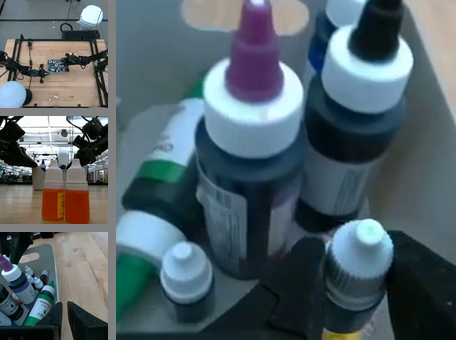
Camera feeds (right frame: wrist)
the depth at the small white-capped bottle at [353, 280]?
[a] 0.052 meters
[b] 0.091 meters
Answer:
b
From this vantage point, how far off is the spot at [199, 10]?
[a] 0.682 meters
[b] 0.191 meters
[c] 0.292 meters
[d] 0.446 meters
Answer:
c
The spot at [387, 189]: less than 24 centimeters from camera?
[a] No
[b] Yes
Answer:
b
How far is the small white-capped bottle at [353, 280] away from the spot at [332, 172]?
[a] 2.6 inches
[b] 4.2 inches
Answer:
a
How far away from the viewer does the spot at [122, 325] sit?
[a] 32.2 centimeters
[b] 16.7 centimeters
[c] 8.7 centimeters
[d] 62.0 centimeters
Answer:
b
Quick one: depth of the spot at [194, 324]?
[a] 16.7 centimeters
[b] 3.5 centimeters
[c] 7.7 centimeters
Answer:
a
